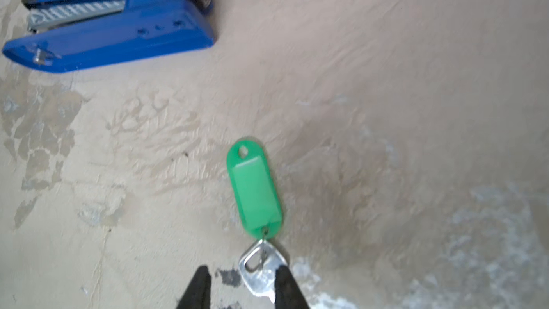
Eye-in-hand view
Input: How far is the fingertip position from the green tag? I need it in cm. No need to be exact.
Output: About 5 centimeters.
